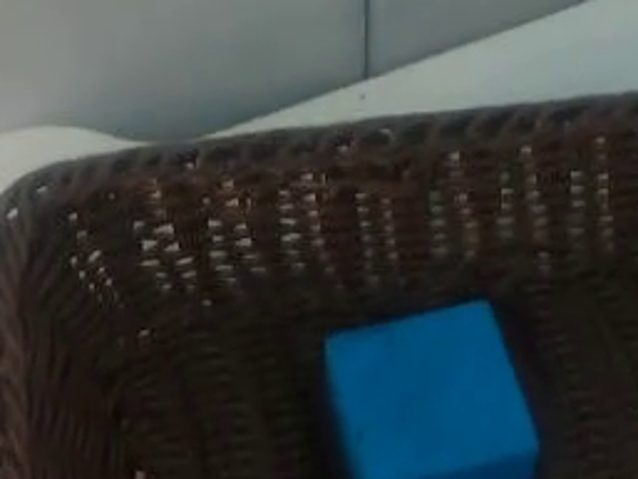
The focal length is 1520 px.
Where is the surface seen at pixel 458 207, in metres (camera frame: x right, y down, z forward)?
(0.044, -0.010, 0.485)

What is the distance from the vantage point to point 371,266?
49.5 centimetres

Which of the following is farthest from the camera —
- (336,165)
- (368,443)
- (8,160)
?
(8,160)

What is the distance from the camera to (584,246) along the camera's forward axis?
503 mm

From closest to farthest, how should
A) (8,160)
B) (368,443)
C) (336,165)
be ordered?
(368,443), (336,165), (8,160)

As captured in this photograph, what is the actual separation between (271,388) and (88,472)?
65 millimetres

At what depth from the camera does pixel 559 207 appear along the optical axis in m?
0.491

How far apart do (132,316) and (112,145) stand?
0.089 m

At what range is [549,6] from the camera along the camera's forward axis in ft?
2.091

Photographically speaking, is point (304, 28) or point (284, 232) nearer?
point (284, 232)

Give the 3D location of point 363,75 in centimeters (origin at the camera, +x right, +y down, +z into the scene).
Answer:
(1.8, -6.7, 62.0)

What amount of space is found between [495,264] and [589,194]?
0.039 metres

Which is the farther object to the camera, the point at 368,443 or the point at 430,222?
the point at 430,222

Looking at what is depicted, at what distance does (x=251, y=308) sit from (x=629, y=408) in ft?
0.415

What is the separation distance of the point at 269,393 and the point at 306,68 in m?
0.164

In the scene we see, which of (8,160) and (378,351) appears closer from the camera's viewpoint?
(378,351)

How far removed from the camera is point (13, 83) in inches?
21.25

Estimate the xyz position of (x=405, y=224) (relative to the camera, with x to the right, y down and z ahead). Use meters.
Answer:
(0.028, -0.005, 0.486)

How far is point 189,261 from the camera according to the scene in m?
0.486

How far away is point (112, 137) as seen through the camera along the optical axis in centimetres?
56.2

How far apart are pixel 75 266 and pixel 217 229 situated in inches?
1.72

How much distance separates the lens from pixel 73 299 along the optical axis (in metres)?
0.470

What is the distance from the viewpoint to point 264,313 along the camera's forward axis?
1.643 ft
